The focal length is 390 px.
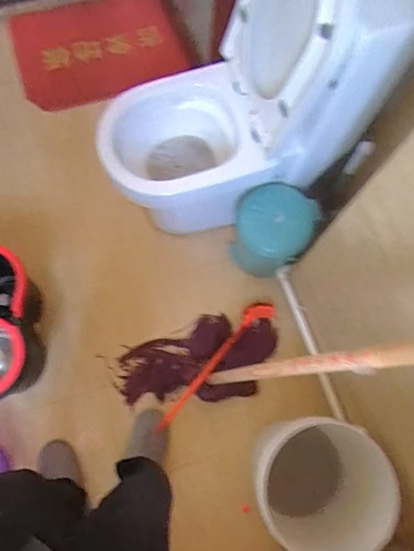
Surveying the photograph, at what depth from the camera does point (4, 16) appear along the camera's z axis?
1.36 meters

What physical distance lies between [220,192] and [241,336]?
434 mm

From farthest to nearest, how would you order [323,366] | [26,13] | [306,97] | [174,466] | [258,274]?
[26,13]
[258,274]
[174,466]
[306,97]
[323,366]

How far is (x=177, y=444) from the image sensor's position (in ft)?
3.74

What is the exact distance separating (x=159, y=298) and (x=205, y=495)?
0.63m

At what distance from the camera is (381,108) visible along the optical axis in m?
0.90

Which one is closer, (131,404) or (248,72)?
(248,72)

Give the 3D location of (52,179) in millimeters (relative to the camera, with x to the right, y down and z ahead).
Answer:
(-544, -332, 1399)

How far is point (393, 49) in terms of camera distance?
2.476 ft

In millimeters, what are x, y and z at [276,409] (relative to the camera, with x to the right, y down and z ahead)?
(232, 450, 1276)

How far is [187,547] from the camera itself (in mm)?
1060

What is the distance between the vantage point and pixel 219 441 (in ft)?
3.86

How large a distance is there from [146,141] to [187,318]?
0.56 meters

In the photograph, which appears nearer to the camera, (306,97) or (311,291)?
(306,97)

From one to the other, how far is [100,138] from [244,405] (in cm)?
93.0

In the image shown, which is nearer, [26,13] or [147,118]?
[147,118]

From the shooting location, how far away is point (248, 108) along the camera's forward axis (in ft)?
3.48

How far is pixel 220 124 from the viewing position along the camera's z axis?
3.857 ft

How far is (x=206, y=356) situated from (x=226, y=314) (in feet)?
0.50

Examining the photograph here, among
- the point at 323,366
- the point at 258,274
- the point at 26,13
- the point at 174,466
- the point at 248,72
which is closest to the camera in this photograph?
the point at 323,366

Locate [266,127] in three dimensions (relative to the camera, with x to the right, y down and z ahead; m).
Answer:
(0.138, -0.343, 0.947)

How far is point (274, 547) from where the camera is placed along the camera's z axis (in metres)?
1.11

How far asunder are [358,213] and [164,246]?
0.74 meters
